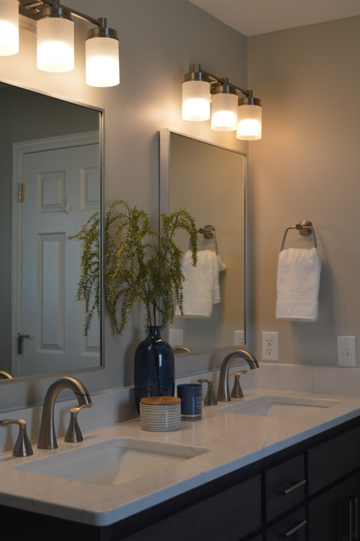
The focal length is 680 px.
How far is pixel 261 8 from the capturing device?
2677 mm

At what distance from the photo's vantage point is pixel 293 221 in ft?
9.54

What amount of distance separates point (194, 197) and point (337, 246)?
65cm

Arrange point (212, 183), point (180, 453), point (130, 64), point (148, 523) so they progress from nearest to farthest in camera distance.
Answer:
point (148, 523)
point (180, 453)
point (130, 64)
point (212, 183)

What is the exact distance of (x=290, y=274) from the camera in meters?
2.77

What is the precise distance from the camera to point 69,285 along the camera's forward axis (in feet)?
6.56

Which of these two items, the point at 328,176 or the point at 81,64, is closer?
the point at 81,64

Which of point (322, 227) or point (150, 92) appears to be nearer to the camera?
point (150, 92)

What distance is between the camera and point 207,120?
2722mm

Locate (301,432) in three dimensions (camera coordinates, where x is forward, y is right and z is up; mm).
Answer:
(2024, 357, -474)

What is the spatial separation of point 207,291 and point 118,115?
80cm

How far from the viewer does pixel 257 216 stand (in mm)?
2995

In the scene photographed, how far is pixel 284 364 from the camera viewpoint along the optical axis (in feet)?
9.56

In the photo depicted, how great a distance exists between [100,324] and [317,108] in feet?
4.58

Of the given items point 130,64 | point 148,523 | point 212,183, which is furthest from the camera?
point 212,183

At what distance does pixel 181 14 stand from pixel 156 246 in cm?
92

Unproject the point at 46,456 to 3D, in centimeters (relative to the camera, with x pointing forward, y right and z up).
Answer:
(173, -34, -47)

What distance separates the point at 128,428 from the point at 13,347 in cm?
49

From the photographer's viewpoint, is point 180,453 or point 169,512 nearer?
point 169,512

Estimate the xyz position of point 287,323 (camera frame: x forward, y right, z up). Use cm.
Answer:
(291, 45, -22)

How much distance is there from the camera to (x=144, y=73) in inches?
93.1

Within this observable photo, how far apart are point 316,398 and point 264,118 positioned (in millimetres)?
1215

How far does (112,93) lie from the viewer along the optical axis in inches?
86.8
